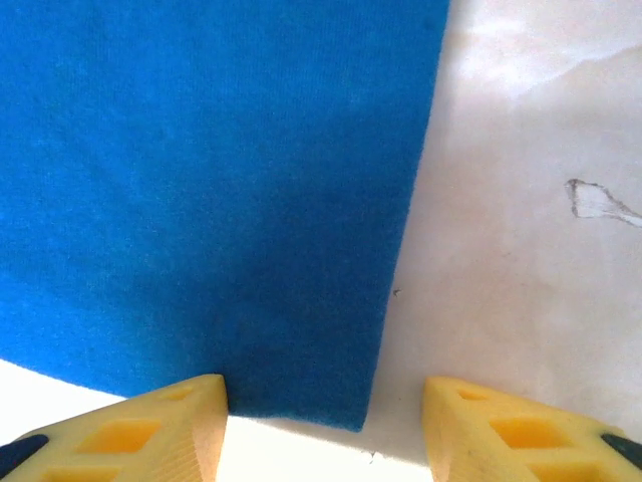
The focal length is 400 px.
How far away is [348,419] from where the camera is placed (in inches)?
3.78

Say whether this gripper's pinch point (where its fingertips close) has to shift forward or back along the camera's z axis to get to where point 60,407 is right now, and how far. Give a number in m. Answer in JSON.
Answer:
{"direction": "forward", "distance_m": 0.023}

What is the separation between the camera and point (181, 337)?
97mm

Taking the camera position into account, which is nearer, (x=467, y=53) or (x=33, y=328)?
(x=467, y=53)

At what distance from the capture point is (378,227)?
0.282 feet

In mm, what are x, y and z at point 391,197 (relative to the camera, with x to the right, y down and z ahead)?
(15, -10, 84)

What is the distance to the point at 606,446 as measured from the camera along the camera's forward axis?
0.060 m

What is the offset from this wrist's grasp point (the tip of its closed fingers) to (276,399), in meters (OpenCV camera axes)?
(-0.012, 0.003, 0.004)

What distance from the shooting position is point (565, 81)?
0.077m

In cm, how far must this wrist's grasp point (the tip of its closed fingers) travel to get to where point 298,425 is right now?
1.5

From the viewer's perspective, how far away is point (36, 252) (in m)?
0.101

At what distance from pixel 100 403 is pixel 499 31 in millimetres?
138

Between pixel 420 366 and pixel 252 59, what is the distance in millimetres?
77

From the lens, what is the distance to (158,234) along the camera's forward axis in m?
0.094

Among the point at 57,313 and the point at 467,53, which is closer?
the point at 467,53

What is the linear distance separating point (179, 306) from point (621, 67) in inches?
4.19

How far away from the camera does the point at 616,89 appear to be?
7.5 centimetres

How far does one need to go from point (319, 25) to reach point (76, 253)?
3.13 inches

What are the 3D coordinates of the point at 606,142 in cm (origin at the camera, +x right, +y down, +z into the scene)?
(5.6, -2.0, 7.7)

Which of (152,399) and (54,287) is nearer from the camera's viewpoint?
(152,399)

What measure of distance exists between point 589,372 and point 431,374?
0.033 meters

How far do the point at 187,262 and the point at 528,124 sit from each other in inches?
3.17

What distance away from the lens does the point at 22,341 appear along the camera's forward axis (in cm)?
10.5

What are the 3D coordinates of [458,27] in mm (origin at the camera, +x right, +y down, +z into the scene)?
(28, -44, 79)

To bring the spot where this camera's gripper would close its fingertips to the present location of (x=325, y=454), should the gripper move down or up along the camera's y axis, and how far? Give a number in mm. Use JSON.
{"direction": "down", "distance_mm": 18}
